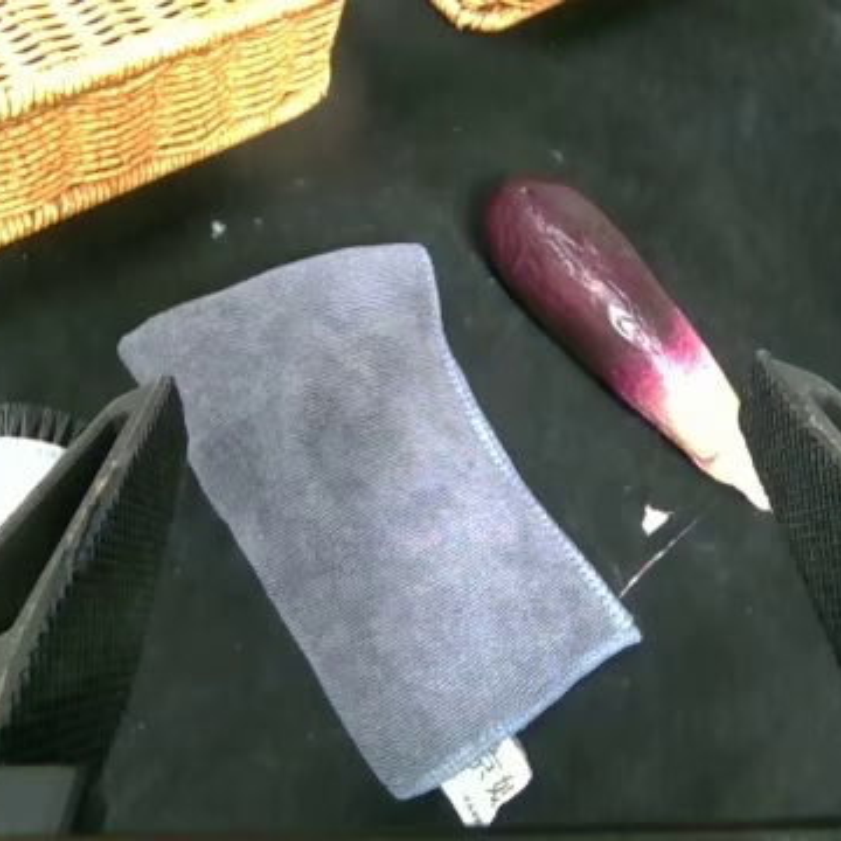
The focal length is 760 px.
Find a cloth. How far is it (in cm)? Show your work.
Pixel: (370, 538)
Edge pixels: (256, 276), (527, 724)
Size in pixels = √((527 − 256)² + (724 − 276)²) = 524 px
Actual size ≈ 16.7 cm
Depth = focal length × actual size ÷ size in pixels = 760 × 16.7 ÷ 524 = 24.2 cm
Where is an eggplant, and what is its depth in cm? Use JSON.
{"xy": [615, 328], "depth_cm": 28.8}
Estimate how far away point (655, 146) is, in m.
0.366
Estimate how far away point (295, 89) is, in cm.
30.1
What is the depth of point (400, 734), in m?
0.224
